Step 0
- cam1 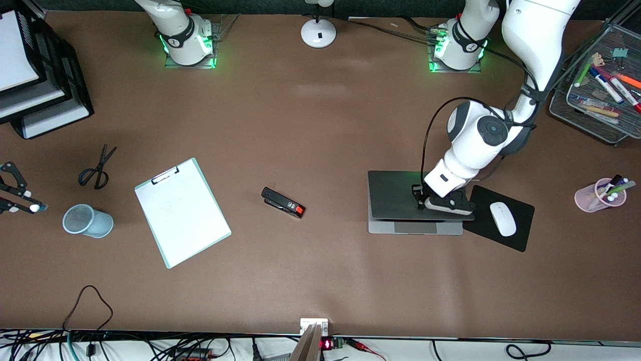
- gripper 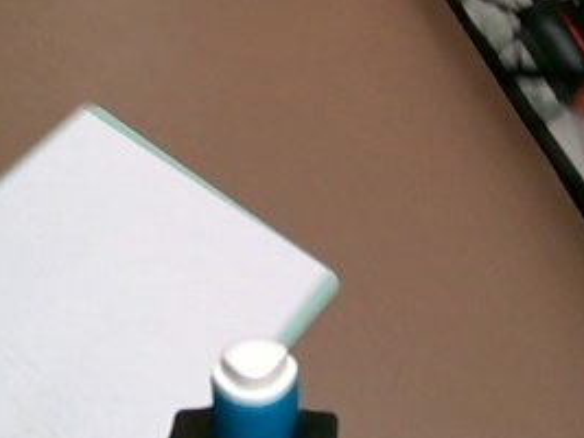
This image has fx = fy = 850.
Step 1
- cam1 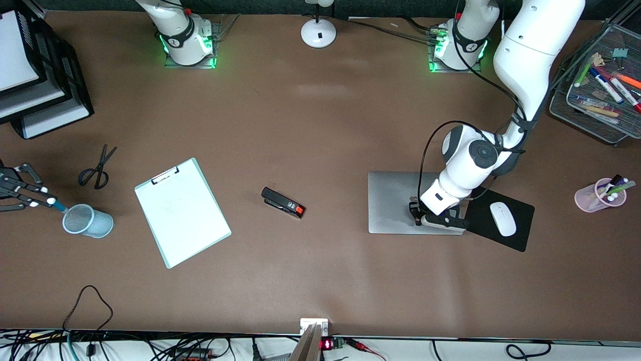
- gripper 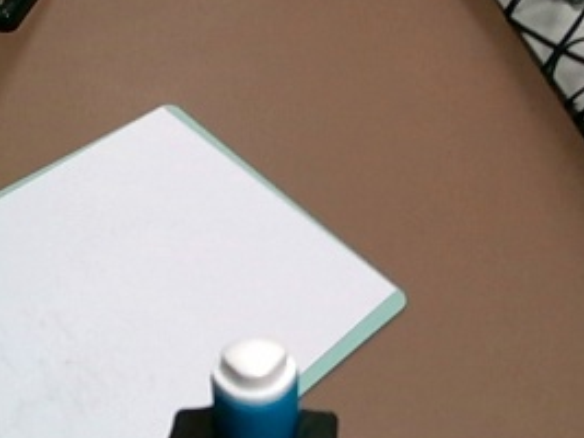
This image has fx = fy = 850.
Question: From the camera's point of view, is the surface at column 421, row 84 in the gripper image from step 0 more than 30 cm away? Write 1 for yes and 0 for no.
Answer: 1

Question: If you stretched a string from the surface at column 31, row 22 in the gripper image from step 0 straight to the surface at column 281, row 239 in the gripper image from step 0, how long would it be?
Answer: About 26.6 cm.

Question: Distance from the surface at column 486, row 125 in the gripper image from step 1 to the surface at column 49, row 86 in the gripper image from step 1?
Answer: About 31.3 cm.

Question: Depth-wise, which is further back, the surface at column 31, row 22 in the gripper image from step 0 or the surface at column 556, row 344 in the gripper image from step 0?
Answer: The surface at column 31, row 22 in the gripper image from step 0.

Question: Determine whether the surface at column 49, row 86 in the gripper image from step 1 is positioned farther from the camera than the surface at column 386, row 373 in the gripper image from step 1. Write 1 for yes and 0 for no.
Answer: 1

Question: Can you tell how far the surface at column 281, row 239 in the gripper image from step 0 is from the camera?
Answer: About 55.6 cm.

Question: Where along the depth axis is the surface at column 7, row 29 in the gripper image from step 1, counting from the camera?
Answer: About 62.8 cm.

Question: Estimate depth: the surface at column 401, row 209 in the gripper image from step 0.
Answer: About 57.3 cm.

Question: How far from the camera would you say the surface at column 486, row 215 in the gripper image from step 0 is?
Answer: About 57.3 cm.

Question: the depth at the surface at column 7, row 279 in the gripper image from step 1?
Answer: About 48.1 cm.

